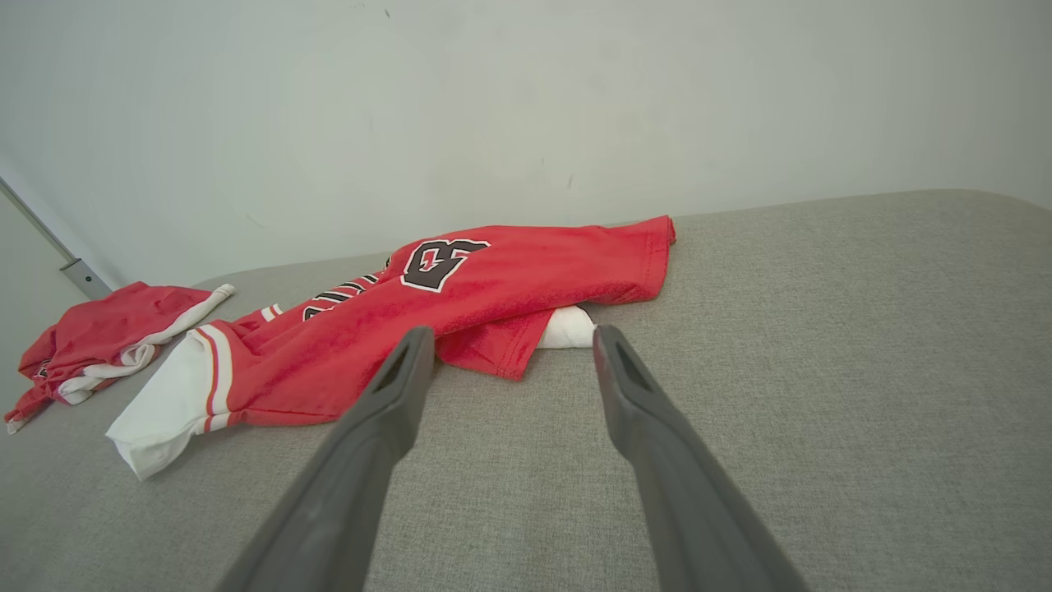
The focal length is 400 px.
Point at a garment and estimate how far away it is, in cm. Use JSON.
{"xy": [275, 368], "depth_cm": 27.4}
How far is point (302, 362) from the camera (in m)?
0.273
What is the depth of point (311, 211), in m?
0.661
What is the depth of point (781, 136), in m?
0.466
